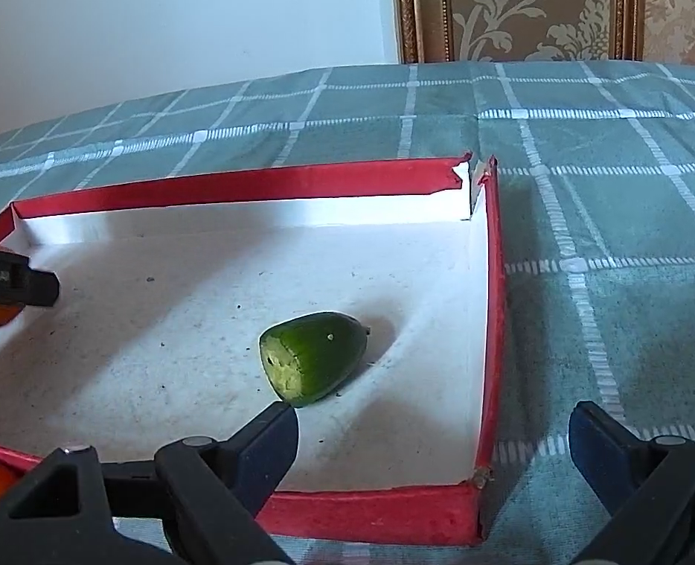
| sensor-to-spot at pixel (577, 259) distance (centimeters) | 25.3 |
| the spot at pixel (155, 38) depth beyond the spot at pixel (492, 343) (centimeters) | 60.7 |
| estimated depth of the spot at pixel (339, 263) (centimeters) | 27.3 |
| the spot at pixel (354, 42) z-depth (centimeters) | 82.8 |
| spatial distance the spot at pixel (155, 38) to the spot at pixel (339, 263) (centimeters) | 70.3 |
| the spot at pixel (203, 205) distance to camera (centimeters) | 31.2 |
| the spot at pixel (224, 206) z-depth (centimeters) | 30.9 |
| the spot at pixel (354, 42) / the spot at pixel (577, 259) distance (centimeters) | 69.2 |
